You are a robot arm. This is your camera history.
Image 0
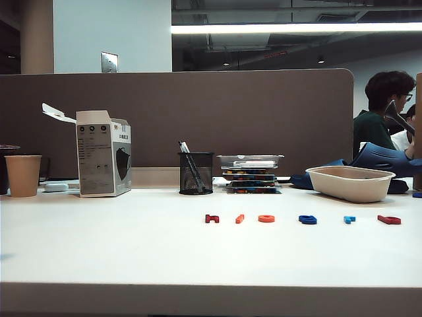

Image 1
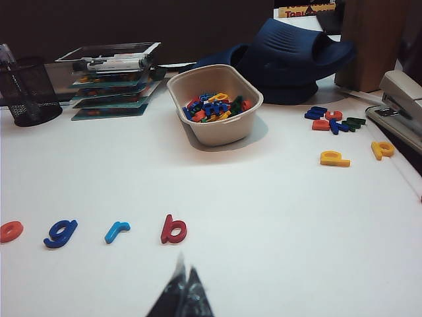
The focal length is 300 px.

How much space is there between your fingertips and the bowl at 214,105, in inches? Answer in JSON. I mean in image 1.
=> {"result_in": 15.2}
